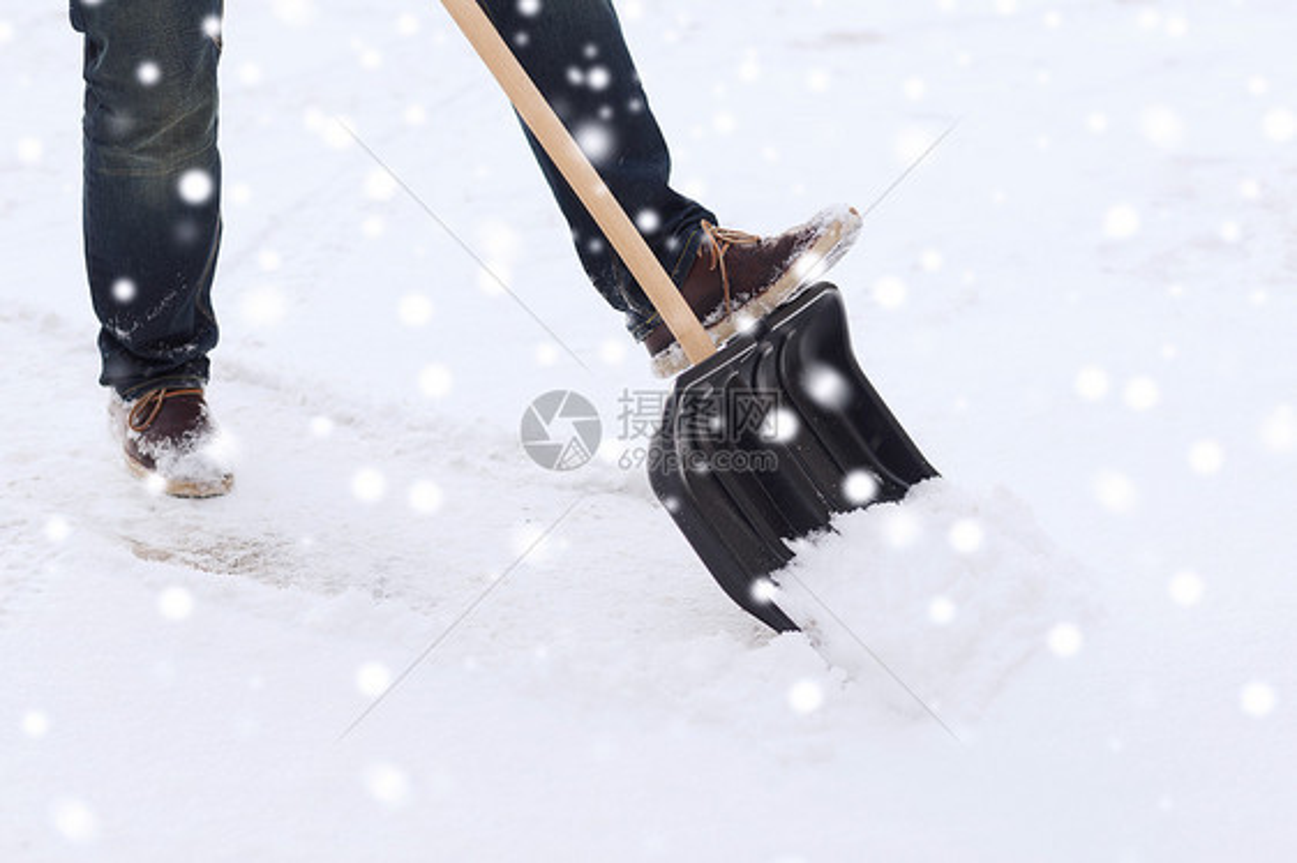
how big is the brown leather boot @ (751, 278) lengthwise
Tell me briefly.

From one end to the other, the brown leather boot @ (751, 278) is roughly 0.32 metres.

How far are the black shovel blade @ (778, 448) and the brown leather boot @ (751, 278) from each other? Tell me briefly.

Going straight from the black shovel blade @ (778, 448) to the brown leather boot @ (751, 278) covers 0.29 metres.

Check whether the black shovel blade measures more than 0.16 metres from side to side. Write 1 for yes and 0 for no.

1

